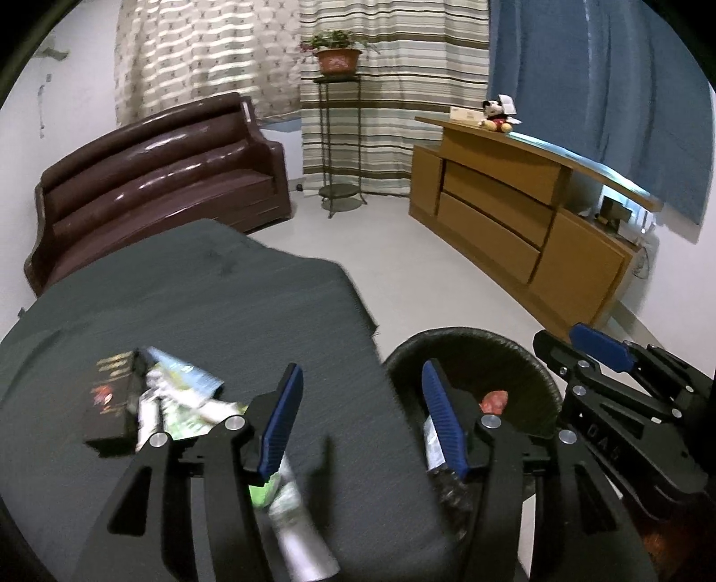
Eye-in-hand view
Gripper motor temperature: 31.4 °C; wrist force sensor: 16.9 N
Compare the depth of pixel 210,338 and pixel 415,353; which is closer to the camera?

pixel 210,338

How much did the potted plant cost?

The photo can't tell us that.

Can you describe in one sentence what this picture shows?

A robot gripper's view of a room with a dark-covered table holding a small box and some wrappers, a black bin beside it, and a sofa, curtains and a wooden cabinet behind.

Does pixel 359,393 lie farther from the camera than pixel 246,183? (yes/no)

no

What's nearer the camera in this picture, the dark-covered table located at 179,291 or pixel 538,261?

the dark-covered table located at 179,291

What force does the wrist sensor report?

It reports 16.9 N.

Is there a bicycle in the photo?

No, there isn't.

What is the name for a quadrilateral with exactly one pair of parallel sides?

It is called a trapezoid, or a trapezium in British English.

